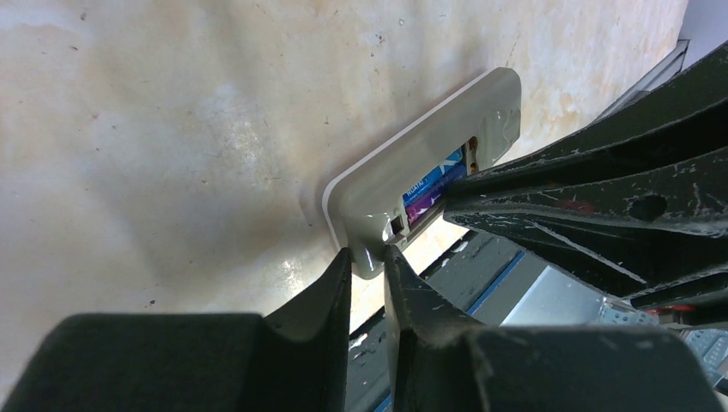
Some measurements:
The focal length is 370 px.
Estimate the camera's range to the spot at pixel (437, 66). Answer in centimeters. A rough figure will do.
Looking through the camera, the spot at pixel (437, 66) is about 17 cm away.
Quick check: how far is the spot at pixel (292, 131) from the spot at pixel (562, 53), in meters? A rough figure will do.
Measured point to point, the spot at pixel (292, 131) and the spot at pixel (562, 53) are 0.23 m apart.
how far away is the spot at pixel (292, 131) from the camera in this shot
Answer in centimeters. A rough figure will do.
The range from the camera to the spot at pixel (292, 131) is 13 cm.
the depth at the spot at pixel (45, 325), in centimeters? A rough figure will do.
The z-distance from the camera to the spot at pixel (45, 325) is 9 cm.
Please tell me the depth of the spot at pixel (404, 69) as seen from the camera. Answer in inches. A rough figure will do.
Seen from the camera, the spot at pixel (404, 69) lies at a depth of 6 in.
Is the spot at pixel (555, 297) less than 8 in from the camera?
no
